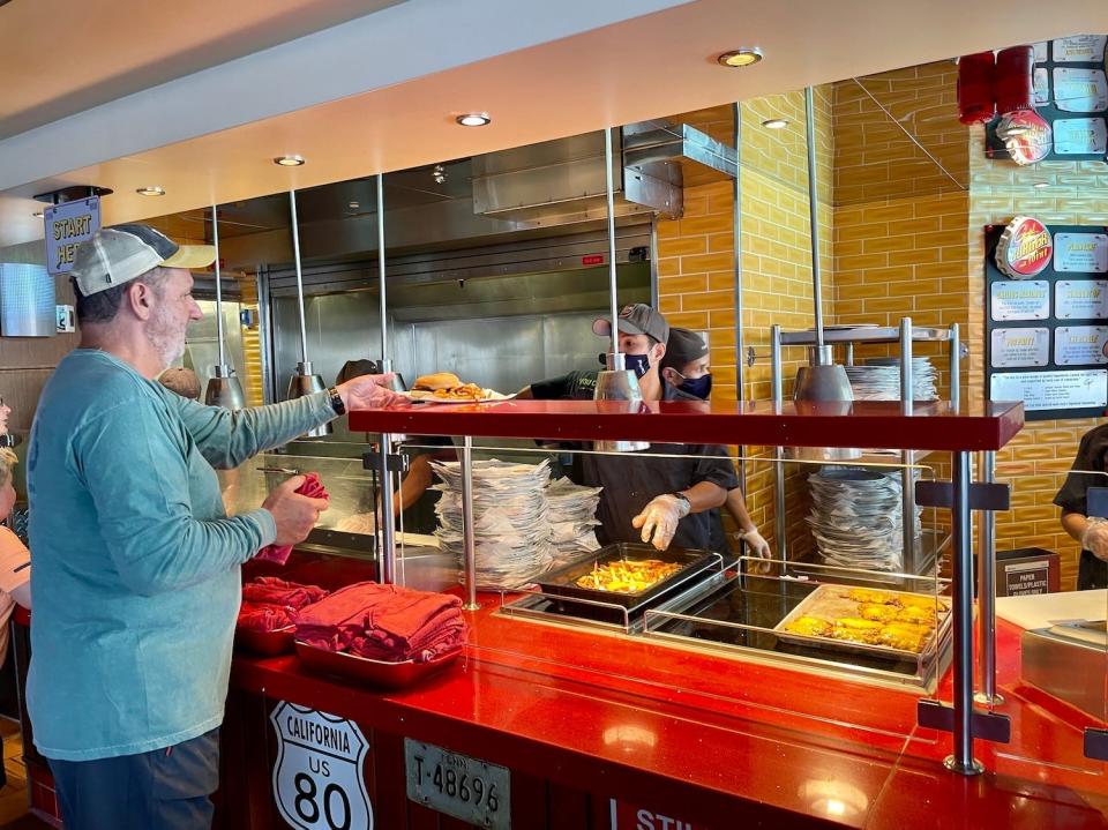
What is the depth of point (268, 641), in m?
2.307
